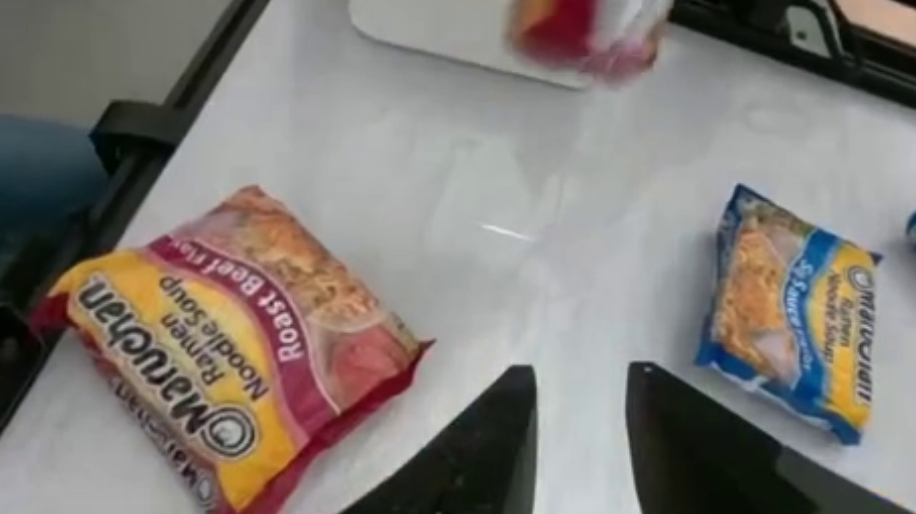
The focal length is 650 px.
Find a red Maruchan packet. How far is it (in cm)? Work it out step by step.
Position in the image: (251, 347)
Edge pixels: (138, 248), (332, 445)
Apparent span = sqrt((332 - 138)^2 + (445 - 248)^2) = 276 px
True span: about 11.8 cm
Depth = focal length * true span / apparent span = 650 * 11.8 / 276 = 27.8 cm
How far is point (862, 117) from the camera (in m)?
0.548
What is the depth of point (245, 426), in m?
0.248
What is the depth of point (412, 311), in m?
0.335
